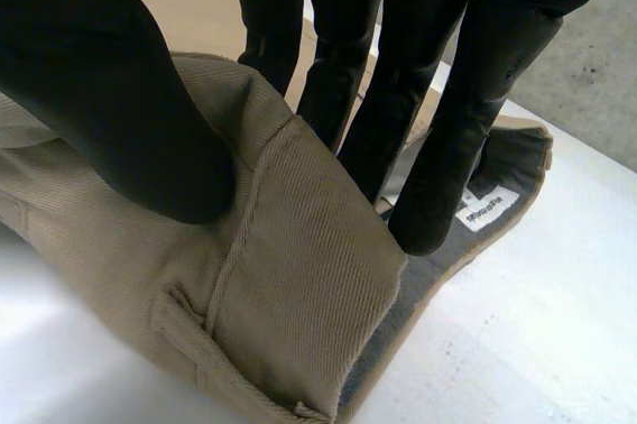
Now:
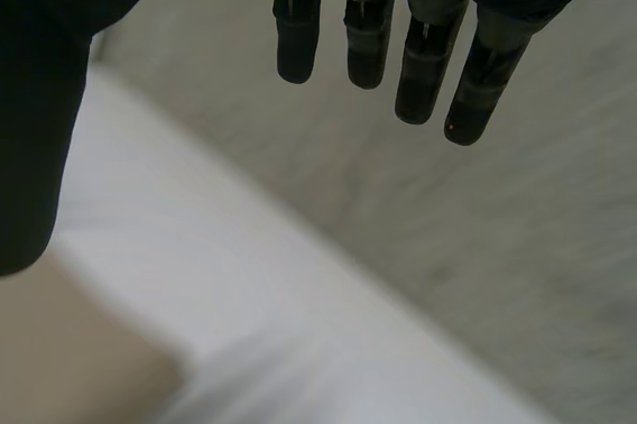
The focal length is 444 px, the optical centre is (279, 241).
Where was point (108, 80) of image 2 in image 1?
out of view
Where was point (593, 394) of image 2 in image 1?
out of view
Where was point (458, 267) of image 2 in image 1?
[611, 64]
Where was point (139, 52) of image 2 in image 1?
out of view
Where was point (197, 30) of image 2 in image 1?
out of view
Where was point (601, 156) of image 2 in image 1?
out of view
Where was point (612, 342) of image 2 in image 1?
out of view
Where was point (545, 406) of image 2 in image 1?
out of view
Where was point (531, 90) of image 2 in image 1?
out of view
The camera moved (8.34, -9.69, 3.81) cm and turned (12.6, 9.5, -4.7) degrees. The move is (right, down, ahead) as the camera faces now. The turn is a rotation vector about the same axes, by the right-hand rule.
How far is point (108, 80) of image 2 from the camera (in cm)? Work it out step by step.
In image 1: out of view, so can't triangulate
Depth by eye: about 84.4 cm
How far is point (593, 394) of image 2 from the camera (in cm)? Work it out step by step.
In image 1: out of view, so can't triangulate
Depth by eye: about 54.7 cm
